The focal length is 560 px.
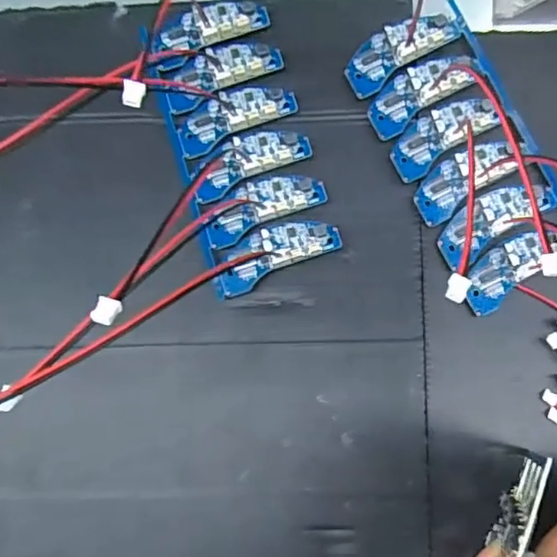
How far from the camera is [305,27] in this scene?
0.324 meters

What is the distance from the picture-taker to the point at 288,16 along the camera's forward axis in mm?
327

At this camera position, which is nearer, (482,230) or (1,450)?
(482,230)

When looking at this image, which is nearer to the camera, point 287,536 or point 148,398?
point 287,536

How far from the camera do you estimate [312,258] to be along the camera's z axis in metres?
0.299

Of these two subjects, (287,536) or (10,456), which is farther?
(10,456)

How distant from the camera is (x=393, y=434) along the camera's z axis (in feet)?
0.903

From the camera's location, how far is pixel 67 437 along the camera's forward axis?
310mm

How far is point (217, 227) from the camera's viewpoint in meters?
0.308

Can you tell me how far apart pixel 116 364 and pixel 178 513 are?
0.083 metres

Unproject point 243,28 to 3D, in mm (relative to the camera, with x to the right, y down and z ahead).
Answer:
(-17, -136, 326)

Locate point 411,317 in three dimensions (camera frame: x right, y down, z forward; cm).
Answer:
(6.9, 2.0, 28.4)

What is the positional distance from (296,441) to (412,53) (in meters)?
0.211

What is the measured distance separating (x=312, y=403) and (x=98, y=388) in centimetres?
11.3

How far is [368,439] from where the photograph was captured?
277mm

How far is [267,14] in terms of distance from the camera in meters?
0.327

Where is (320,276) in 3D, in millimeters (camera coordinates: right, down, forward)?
(23, -1, 298)

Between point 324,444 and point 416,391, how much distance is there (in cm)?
5.4

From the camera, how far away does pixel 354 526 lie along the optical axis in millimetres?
272

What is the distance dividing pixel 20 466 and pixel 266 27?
27.1cm

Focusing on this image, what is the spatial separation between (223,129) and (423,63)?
0.112 meters
